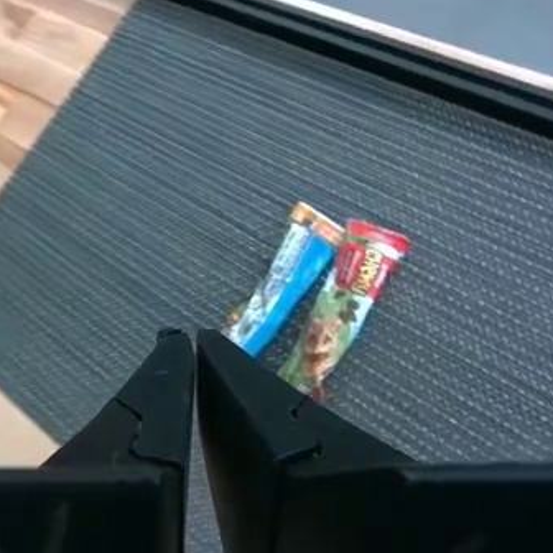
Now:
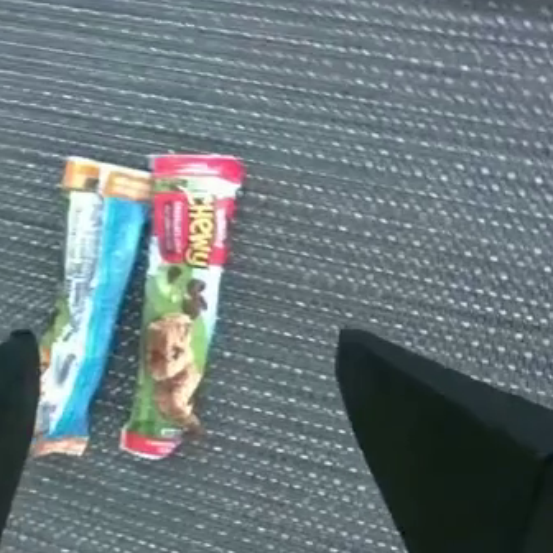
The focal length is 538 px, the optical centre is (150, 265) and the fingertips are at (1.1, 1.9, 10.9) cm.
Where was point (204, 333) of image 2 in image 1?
[348, 336]
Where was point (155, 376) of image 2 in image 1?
[307, 348]
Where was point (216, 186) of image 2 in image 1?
[387, 250]
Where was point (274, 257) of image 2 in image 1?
[410, 310]
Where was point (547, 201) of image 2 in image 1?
out of view
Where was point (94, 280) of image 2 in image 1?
[288, 279]
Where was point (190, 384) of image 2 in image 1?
[328, 362]
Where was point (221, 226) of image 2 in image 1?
[382, 274]
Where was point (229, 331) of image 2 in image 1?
[363, 347]
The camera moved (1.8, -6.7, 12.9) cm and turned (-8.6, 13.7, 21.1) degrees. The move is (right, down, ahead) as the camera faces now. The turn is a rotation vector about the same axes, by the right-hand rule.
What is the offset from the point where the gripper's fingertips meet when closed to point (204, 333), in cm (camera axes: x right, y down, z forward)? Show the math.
Same point in image 1: (348, 336)
Lens distortion: small
Without the rotation = (348, 336) rotated by (8.6, -13.7, -21.1) degrees = (211, 206)
Shift in y = 206 − 333 = -127 px
Pixels from centre = 206 − 265 = -59 px
Depth = (focal length × move down − pixels from centre × move ahead) / shift = (538 × (-6.7) − (-59) × 12.9) / (-127) = (-3604.6 − (-761.1)) / (-127) = -2843.5 / (-127) = 22.4 cm
Right of the camera = (x − centre x) × depth / focal length = (204 − 150) × 22.4 / 538 = 2.2 cm
Down from the camera = (y − centre y) × depth / focal length = (333 − 265) × 22.4 / 538 = 2.8 cm
From the fingertips = (right, down, depth) − fingertips = (2.2, 2.8, 22.4) − (1.1, 1.9, 10.9) = (1.1, 0.9, 11.5) cm
Is that point where the fingertips would close? no
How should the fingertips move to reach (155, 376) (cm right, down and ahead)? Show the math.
Same point in image 1: (307, 348)
Lens distortion: small
Without the rotation = (307, 348) rotated by (8.6, -13.7, -21.1) degrees = (180, 230)
Shift in y = 230 − 376 = -146 px
Pixels from centre = 230 − 265 = -35 px
Depth = (focal length × move down − pixels from centre × move ahead) / shift = (538 × (-6.7) − (-35) × 12.9) / (-146) = (-3604.6 − (-451.5)) / (-146) = -3153.1 / (-146) = 21.6 cm
Right of the camera = (x − centre x) × depth / focal length = (155 − 150) × 21.6 / 538 = 0.2 cm
Down from the camera = (y − centre y) × depth / focal length = (376 − 265) × 21.6 / 538 = 4.5 cm
From the fingertips = (right, down, depth) − fingertips = (0.2, 4.5, 21.6) − (1.1, 1.9, 10.9) = (-0.9, 2.6, 10.7) cm
Is that point where the fingertips would close? no
